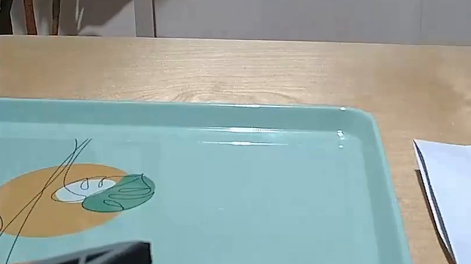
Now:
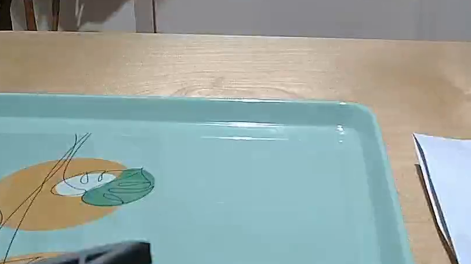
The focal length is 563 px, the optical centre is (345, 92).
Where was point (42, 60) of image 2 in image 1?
[41, 65]
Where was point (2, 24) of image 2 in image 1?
[2, 28]
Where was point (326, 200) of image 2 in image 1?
[326, 206]
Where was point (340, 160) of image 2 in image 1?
[340, 165]
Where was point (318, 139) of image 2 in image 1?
[318, 144]
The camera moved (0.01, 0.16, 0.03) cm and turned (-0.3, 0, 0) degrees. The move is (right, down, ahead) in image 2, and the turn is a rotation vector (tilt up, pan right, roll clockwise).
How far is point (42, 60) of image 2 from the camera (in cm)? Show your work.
Same point in image 1: (41, 65)
Lens distortion: too large to triangulate
Estimated depth ≈ 47.4 cm
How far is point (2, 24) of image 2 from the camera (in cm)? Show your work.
Same point in image 1: (2, 28)
Lens distortion: too large to triangulate
Estimated depth ≈ 124.6 cm
